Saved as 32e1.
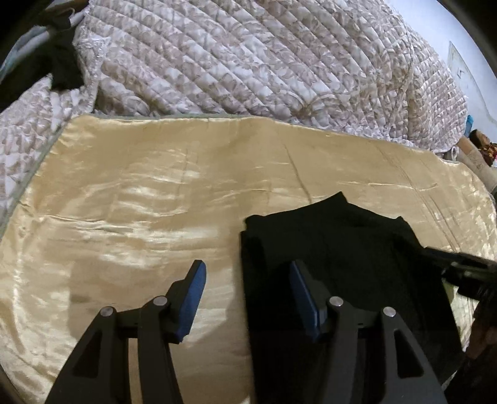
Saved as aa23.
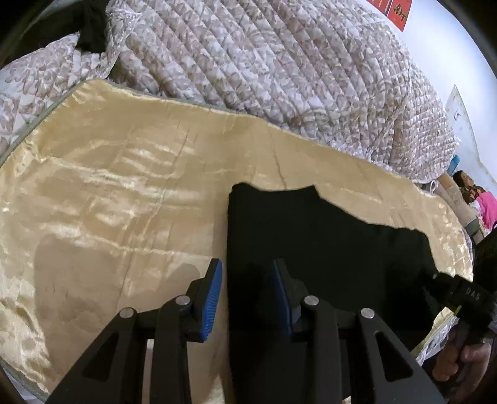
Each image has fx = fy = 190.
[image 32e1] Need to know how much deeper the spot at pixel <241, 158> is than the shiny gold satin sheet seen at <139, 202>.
That's about 6.5 cm.
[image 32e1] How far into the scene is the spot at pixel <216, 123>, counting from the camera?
Approximately 30.7 cm.
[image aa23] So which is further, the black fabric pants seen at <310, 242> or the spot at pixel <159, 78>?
The spot at pixel <159, 78>.
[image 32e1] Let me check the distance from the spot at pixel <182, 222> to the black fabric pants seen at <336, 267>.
14.3 cm
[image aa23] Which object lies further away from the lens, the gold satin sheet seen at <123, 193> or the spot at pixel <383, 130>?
The spot at pixel <383, 130> is further away.
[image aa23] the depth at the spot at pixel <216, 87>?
Somewhere near 33.9 cm.
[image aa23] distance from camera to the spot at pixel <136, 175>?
I'd estimate 18.1 cm.
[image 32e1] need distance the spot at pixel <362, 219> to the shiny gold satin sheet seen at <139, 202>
Estimated: 22.8 cm.
